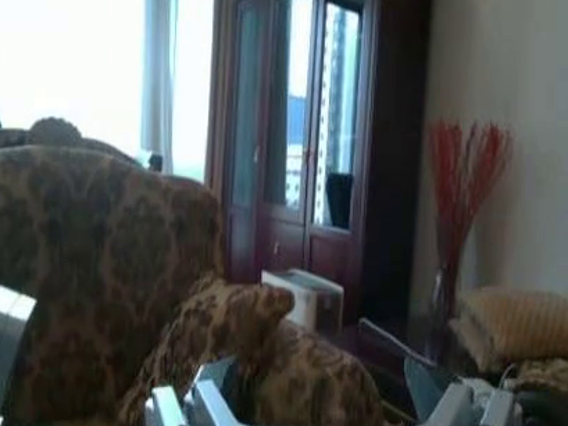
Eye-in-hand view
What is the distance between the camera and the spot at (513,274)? 2.02 m
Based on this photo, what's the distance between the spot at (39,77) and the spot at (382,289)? 2.54 m
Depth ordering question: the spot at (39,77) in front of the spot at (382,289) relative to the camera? No
